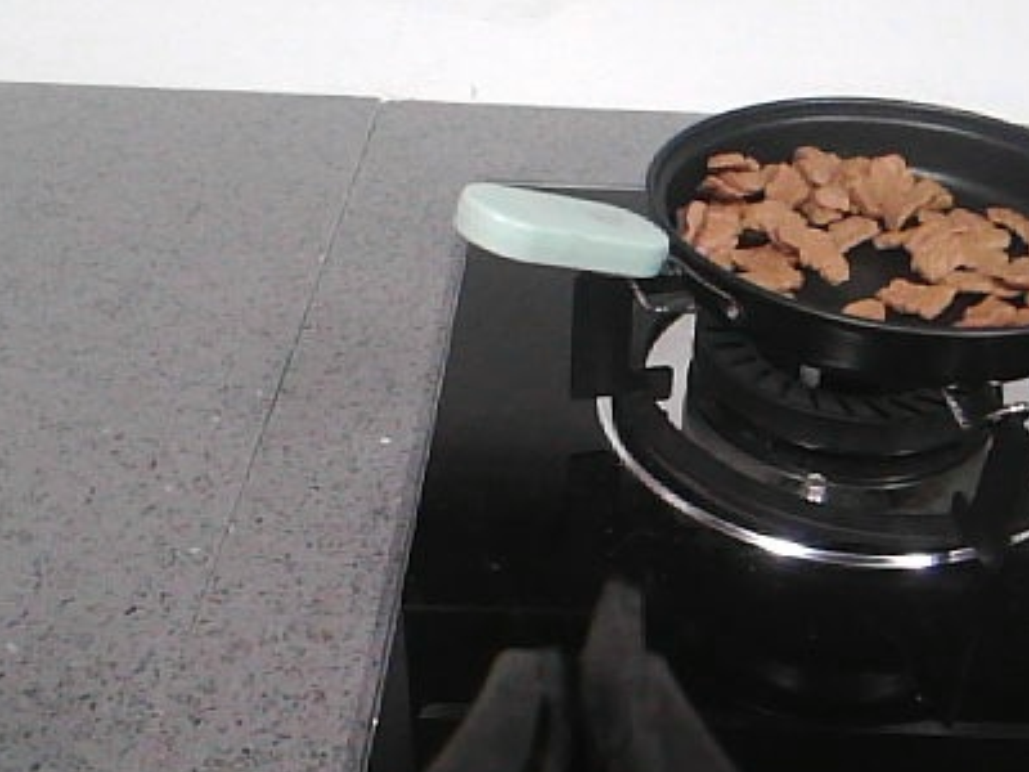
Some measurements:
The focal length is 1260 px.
[request] Farther one, the pale green handle located at (x=554, y=222) or the grey stone counter located at (x=29, y=459)? Answer in a sentence.
[reply] The more distant is the grey stone counter.
[request] Depth to the meat located at (x=875, y=222), please. Tell me briefly.
[reply] Roughly 0.444 m from the viewpoint.
[request] What does the pale green handle located at (x=554, y=222) measure lengthwise? Tell me briefly.
[reply] Best guess, 0.060 m.
[request] Could you tell me how far apart the grey stone counter located at (x=29, y=459) and the meat located at (x=875, y=222) really are? Answer in a sentence.
[reply] They're about 0.304 m apart.
